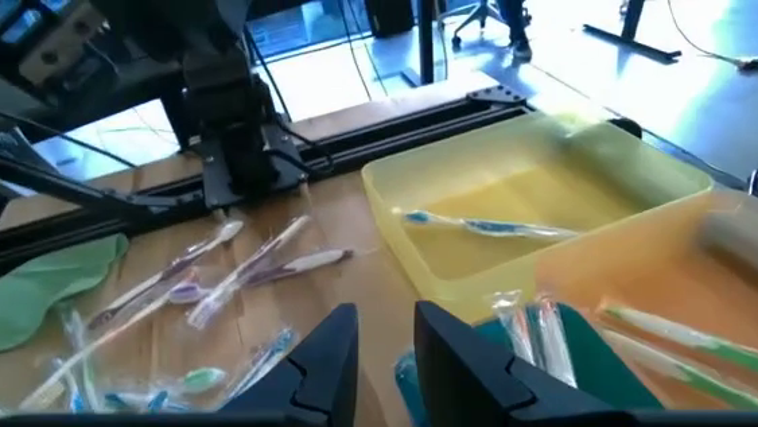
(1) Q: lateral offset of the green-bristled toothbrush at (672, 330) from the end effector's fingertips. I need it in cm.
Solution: right by 22.6 cm
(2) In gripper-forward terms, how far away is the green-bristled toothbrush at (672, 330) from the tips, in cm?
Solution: 17.9 cm
